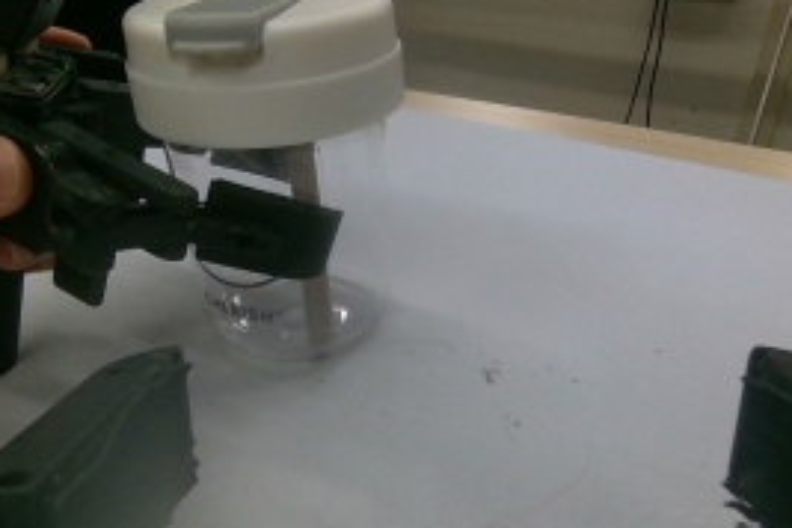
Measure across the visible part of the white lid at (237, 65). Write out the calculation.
Physical span ≈ 7.5 cm
Endpoints: (130, 69), (403, 60)
Span in pixels = √((403 - 130)² + (69 - 60)²) = 273 px
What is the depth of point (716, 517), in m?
0.18
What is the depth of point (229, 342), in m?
0.24
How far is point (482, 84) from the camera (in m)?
1.52
